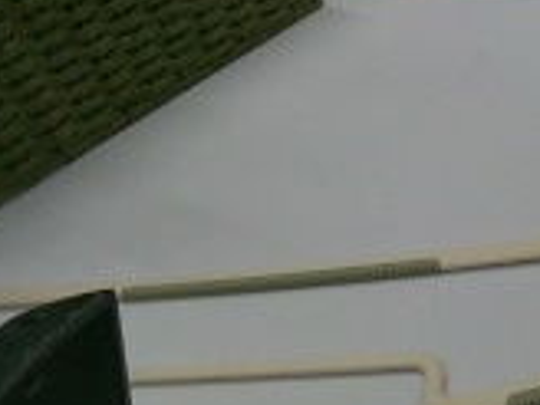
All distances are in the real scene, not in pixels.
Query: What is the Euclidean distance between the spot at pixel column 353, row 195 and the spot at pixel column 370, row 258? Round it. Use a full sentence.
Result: The direct distance between the spot at pixel column 353, row 195 and the spot at pixel column 370, row 258 works out to 2 in.
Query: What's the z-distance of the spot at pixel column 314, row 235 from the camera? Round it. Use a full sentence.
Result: Along the camera's viewing axis, the spot at pixel column 314, row 235 is 13 in out.
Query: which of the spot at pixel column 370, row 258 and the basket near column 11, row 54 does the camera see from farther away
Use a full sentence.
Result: Of the spot at pixel column 370, row 258 and the basket near column 11, row 54, the camera is farther from the basket near column 11, row 54.
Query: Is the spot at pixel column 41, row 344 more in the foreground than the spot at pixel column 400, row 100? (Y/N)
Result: Y
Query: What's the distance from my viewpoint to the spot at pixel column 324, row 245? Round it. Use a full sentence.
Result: From the viewpoint of this photo, the spot at pixel column 324, row 245 is 13 in away.
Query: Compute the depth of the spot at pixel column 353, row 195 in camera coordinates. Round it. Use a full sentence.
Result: Seen from the camera, the spot at pixel column 353, row 195 lies at a depth of 14 in.
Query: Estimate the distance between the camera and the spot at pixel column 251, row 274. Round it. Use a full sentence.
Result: The spot at pixel column 251, row 274 lies at roughly 13 in from the camera.
